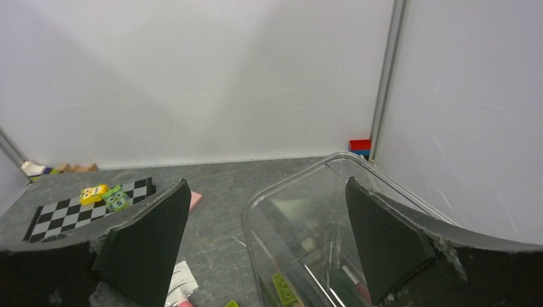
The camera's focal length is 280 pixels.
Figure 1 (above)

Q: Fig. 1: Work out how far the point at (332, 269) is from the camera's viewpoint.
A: 0.599m.
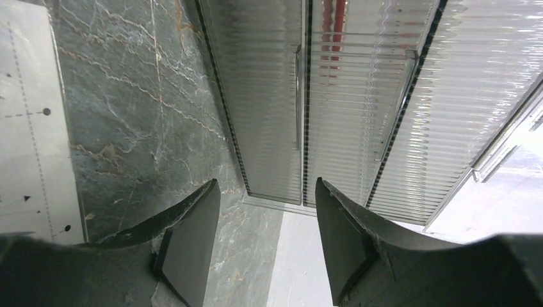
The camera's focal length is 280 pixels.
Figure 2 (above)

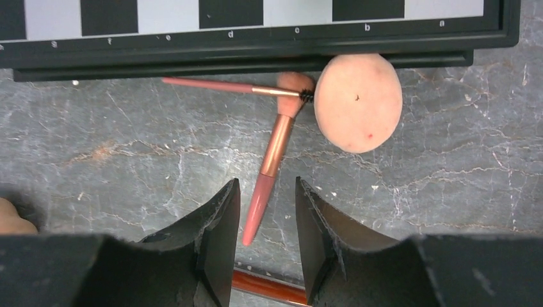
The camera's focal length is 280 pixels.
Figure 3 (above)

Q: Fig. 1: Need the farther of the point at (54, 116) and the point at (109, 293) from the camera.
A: The point at (54, 116).
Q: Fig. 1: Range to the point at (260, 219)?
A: 0.360m.
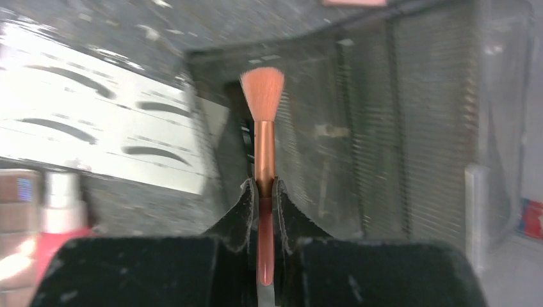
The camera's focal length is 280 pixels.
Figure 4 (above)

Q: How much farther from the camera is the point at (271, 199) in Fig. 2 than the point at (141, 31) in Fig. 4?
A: 0.049m.
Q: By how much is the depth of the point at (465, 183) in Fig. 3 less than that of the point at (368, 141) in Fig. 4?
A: 0.044m.
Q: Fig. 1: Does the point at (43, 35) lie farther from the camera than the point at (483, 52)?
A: Yep.
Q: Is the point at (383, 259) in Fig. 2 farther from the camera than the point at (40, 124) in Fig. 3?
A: Nope.
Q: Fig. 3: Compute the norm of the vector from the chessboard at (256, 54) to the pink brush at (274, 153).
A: 0.062m.
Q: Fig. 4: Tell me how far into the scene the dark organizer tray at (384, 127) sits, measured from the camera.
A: 0.196m.
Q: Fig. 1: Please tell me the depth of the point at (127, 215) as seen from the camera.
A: 0.093m.
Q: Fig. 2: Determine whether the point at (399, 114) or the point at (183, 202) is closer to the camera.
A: The point at (183, 202).
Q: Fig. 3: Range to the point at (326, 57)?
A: 0.166m.
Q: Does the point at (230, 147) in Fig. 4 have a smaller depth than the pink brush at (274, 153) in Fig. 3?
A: Nope.
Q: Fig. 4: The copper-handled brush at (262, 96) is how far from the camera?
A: 0.140m.
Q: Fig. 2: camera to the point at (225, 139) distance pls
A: 0.203m.
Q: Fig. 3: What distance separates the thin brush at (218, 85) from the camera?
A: 0.183m.
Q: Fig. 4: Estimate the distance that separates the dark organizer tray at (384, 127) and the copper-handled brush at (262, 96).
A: 0.103m.
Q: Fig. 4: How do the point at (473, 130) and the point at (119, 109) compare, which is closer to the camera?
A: The point at (473, 130).
